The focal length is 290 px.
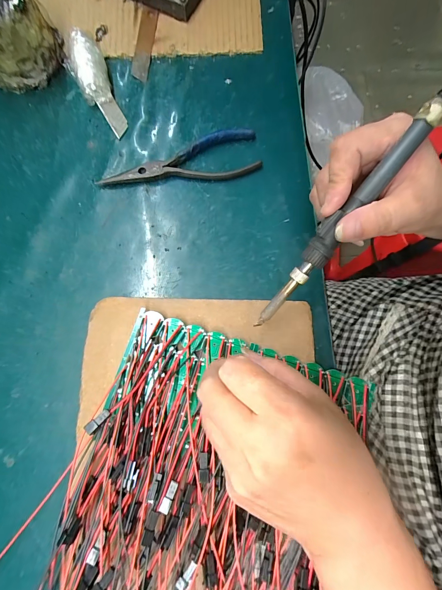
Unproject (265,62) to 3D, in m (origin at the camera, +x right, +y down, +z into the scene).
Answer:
(0.047, -0.249, 0.311)

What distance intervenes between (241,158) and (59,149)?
0.616ft

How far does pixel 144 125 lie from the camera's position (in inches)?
11.80

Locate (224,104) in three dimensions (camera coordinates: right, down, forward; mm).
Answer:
(4, -198, 303)

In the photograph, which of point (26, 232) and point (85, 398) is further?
point (26, 232)

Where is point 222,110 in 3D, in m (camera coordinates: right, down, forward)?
(0.002, -0.192, 0.302)

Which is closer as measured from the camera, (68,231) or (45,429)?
(45,429)

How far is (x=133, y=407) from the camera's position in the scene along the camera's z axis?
0.719 feet

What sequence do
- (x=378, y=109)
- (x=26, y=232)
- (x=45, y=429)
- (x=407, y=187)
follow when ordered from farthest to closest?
(x=378, y=109) → (x=26, y=232) → (x=45, y=429) → (x=407, y=187)

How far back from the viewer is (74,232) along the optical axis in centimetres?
27.9

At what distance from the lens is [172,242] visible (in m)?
0.274

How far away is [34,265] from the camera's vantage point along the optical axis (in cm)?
27.3

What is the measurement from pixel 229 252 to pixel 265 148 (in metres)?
0.118

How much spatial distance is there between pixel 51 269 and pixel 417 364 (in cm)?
36.5

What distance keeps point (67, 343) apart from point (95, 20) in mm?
363

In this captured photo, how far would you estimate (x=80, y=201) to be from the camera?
0.285 meters

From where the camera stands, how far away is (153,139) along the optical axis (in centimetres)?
29.6

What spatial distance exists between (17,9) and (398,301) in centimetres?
47.8

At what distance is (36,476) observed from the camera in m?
0.234

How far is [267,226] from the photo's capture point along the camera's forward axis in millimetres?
274

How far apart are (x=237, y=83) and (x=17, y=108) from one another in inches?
9.26

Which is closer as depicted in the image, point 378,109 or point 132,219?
point 132,219

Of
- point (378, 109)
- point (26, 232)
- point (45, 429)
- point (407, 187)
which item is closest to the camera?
point (407, 187)
